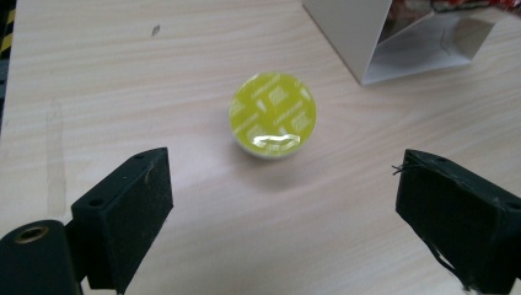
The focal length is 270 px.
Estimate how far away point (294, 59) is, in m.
0.241
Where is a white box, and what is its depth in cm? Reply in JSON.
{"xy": [370, 37], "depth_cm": 20.9}
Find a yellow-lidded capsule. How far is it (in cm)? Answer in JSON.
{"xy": [274, 113], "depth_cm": 15.7}
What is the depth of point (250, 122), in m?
0.156
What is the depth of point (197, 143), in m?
0.183
